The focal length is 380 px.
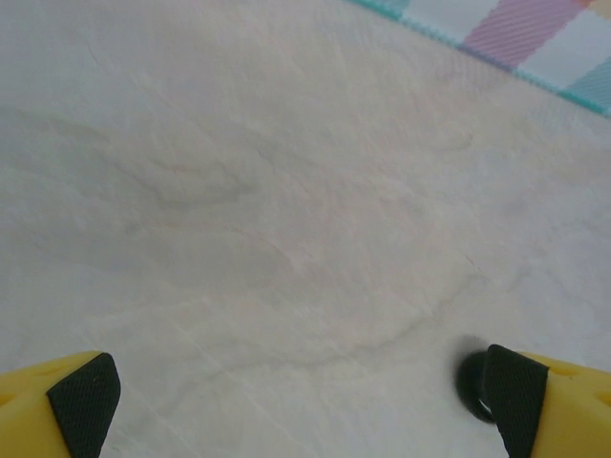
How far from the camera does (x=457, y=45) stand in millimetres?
438

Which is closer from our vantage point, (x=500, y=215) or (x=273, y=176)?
(x=273, y=176)

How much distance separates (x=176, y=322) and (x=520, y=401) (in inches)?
6.94

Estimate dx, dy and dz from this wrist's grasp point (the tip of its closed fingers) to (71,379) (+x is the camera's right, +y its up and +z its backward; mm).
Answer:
(-47, 5, 18)

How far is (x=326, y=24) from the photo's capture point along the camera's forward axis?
357 millimetres

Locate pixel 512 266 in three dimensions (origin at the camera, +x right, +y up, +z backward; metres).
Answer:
(0.188, -0.032, -0.330)

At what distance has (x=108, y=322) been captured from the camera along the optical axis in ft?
0.650

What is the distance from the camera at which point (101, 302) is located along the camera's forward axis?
0.200m

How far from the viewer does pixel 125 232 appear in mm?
218

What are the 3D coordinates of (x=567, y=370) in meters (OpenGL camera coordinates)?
(0.058, -0.030, -0.080)

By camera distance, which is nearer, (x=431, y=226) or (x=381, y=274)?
(x=381, y=274)

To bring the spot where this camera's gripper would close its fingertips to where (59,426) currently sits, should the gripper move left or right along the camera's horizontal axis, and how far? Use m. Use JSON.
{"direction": "left", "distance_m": 0.047}

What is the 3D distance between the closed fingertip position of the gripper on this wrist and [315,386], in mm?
147

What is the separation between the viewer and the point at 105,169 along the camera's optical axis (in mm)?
227

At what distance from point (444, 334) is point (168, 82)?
27.2 cm

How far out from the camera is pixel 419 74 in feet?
1.253

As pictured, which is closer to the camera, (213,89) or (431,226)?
(213,89)

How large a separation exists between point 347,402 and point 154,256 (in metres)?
0.147

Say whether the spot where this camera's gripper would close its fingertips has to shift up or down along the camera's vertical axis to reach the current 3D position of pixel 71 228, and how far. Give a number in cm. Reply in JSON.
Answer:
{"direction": "up", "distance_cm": 3.6}

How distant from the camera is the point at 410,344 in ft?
0.862

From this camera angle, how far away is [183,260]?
225 mm

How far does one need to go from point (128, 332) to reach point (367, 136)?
0.770ft

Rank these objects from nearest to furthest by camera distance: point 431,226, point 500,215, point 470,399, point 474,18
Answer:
point 470,399 → point 431,226 → point 500,215 → point 474,18

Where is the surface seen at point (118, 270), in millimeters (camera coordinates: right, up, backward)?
(-102, -23, -210)

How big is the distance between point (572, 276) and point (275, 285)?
0.300 metres

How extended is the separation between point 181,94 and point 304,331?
18.6 centimetres

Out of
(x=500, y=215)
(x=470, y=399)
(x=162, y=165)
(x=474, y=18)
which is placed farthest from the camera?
(x=474, y=18)
